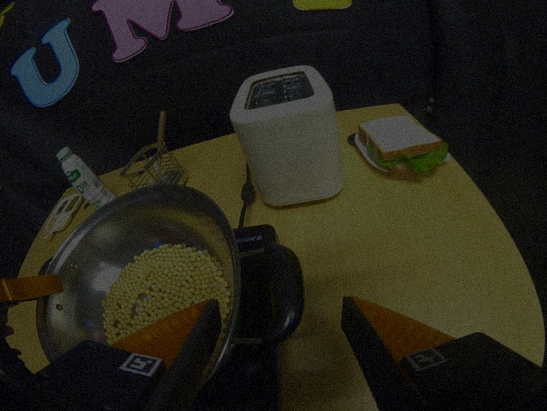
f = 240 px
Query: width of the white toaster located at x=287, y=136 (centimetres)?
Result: Approx. 11.7 centimeters.
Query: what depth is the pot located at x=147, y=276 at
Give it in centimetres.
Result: Approx. 24.9 centimeters.
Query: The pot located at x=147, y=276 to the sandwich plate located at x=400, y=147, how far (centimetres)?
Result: Approx. 38.2 centimeters.
